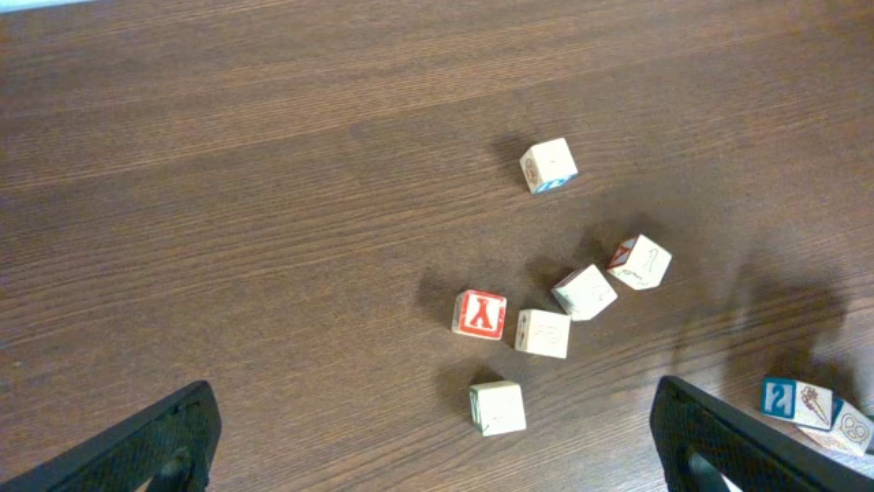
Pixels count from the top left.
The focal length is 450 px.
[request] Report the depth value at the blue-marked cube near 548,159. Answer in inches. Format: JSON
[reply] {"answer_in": 13.6}
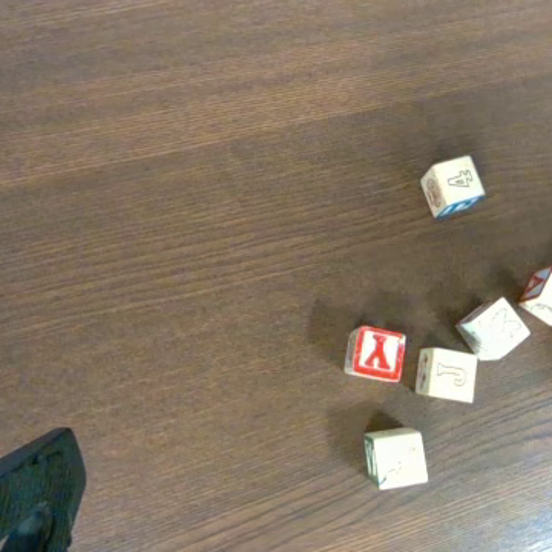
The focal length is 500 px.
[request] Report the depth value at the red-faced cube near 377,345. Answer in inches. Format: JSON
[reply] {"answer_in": 12.3}
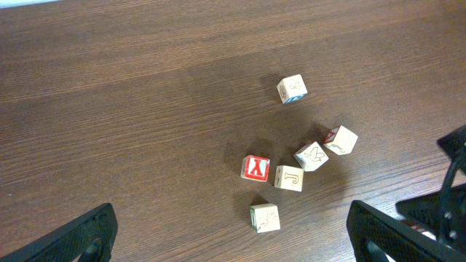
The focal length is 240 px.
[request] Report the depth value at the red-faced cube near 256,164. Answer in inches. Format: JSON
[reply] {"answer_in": 12.3}
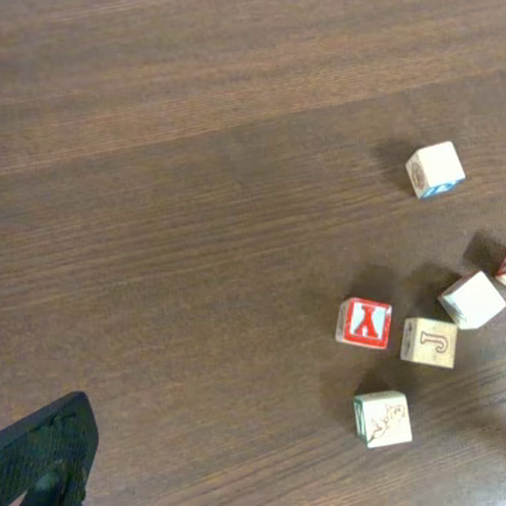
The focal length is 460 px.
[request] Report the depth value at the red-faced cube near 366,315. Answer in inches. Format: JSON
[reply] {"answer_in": 12.3}
